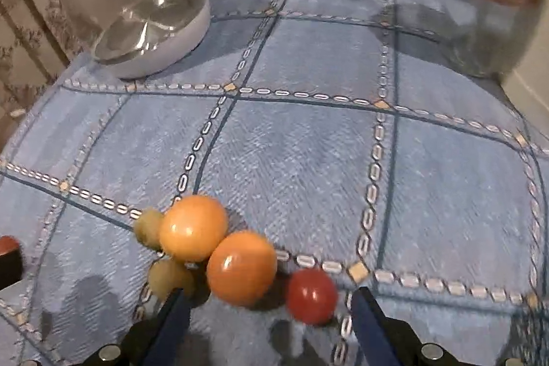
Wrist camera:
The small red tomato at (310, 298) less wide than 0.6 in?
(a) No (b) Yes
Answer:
a
